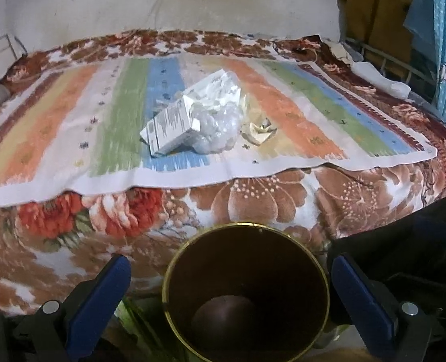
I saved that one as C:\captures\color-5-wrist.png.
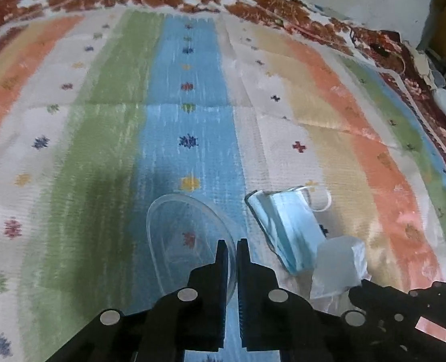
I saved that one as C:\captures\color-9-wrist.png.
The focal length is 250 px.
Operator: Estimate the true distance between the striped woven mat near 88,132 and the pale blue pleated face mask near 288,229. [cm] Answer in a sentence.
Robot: The Euclidean distance from the striped woven mat near 88,132 to the pale blue pleated face mask near 288,229 measures 25.0cm.
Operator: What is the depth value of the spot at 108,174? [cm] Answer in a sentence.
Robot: The camera is separated from the spot at 108,174 by 23.8cm.
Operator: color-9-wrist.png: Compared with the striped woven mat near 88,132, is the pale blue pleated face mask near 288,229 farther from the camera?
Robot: no
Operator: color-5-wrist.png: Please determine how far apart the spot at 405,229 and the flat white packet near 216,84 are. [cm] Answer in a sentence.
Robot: The distance of the spot at 405,229 from the flat white packet near 216,84 is about 45.2cm.
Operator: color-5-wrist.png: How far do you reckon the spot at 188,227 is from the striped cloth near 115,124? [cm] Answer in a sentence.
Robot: The spot at 188,227 and the striped cloth near 115,124 sit about 31.7cm from each other.
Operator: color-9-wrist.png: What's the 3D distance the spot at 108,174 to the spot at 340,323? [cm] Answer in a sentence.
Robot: The spot at 340,323 lies at a distance from the spot at 108,174 of about 24.1cm.
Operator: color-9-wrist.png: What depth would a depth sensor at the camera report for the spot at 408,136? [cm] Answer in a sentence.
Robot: The range from the camera to the spot at 408,136 is 46.8cm.
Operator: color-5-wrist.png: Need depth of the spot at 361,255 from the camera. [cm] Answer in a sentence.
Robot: The depth of the spot at 361,255 is 38.8cm.
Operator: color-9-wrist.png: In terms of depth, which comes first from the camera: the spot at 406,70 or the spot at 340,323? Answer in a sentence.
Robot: Out of the spot at 406,70 and the spot at 340,323, closest to the camera is the spot at 340,323.
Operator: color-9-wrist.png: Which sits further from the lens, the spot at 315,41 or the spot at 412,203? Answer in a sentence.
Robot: Comparing the spot at 412,203 with the spot at 315,41, the object at greater depth is the spot at 315,41.
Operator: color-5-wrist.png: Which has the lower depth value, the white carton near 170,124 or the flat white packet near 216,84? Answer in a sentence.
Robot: Of the white carton near 170,124 and the flat white packet near 216,84, the camera is closer to the white carton.
